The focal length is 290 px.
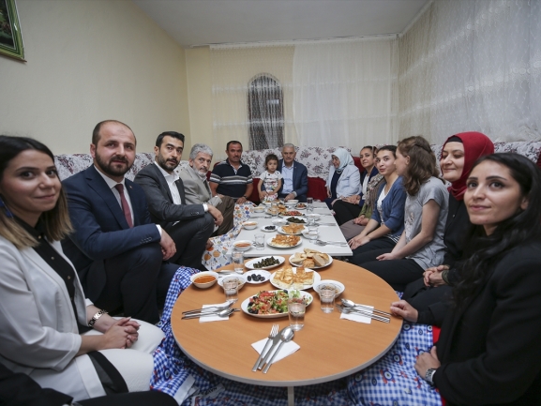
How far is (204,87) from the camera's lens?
5796mm

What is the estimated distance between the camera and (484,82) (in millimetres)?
2716

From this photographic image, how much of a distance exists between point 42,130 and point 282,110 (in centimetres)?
393

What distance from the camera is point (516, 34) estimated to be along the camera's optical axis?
2.29 meters

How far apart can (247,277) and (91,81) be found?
9.50 ft

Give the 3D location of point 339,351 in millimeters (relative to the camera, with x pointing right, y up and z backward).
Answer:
(242, -514, -993)

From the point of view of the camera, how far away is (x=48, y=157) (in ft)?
3.76

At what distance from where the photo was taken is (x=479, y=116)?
2.82 m

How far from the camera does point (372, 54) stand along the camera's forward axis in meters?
5.21

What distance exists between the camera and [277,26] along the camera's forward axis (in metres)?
4.59

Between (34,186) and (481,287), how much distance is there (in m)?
1.56

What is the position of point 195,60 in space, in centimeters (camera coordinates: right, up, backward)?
(-145, 277, -570)

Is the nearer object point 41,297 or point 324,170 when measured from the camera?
point 41,297

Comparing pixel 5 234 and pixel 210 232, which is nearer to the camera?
pixel 5 234

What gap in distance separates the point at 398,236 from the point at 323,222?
689 millimetres

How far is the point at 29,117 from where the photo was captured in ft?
8.06

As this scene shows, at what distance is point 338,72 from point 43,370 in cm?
566

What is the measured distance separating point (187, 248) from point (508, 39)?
3328 millimetres

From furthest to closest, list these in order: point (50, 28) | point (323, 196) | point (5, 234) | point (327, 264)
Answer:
point (323, 196)
point (50, 28)
point (327, 264)
point (5, 234)

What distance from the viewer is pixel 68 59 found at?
284 centimetres

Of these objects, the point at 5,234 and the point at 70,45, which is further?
the point at 70,45

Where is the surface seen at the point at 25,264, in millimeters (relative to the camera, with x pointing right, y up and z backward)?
(-823, -209, -1018)

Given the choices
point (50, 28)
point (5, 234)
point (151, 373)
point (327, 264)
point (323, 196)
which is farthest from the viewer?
point (323, 196)
